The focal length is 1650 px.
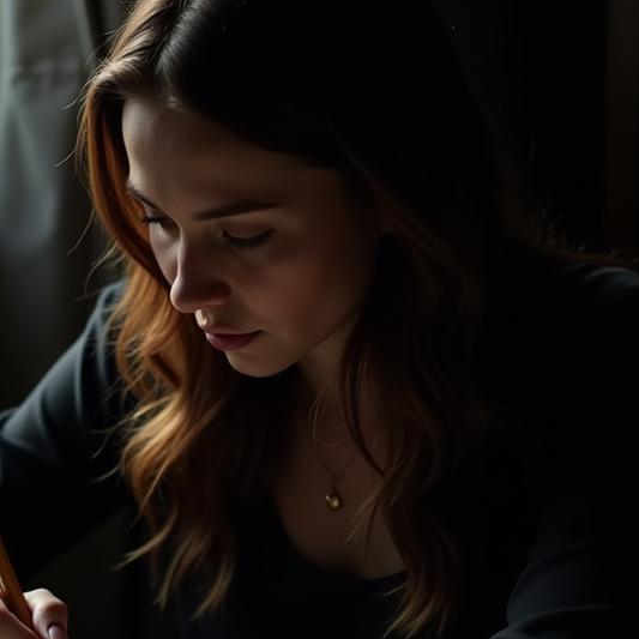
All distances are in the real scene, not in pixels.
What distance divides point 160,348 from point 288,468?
0.53ft

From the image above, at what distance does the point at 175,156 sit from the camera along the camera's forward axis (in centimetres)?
125

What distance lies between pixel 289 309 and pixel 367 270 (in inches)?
3.7

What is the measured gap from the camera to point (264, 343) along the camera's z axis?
4.33ft

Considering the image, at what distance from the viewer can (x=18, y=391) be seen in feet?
6.79

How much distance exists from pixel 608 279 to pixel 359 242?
22 centimetres

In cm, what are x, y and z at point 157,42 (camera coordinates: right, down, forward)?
(-13, -22, 129)

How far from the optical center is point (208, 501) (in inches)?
58.6

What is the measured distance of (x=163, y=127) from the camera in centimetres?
126

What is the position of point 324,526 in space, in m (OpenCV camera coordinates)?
(0.00, 0.19, 1.48)

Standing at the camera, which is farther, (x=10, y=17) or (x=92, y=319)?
(x=10, y=17)

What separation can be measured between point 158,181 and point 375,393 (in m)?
0.28

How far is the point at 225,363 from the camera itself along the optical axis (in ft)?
4.95

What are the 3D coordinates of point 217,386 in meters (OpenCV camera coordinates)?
(-0.09, 0.06, 1.50)

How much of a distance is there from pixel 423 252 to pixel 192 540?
37cm

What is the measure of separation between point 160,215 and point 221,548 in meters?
0.34

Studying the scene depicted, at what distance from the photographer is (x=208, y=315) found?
4.28 feet

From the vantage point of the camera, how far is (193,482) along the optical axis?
1500 millimetres

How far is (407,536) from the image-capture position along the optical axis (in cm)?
137
